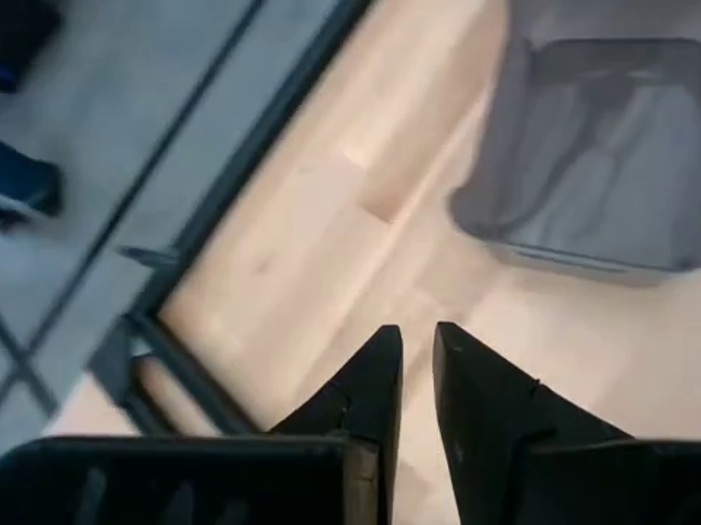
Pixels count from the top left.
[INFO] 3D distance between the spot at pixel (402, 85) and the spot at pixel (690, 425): 0.323 metres
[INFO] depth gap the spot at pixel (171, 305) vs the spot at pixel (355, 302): 0.080 metres
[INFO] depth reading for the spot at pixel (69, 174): 2.110 metres
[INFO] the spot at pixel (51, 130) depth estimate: 2.252 metres
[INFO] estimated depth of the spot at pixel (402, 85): 0.405 metres
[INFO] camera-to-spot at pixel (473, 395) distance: 0.073 metres
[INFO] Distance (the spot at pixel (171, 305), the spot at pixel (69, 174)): 2.010 metres
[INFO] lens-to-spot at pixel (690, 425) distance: 0.263 metres
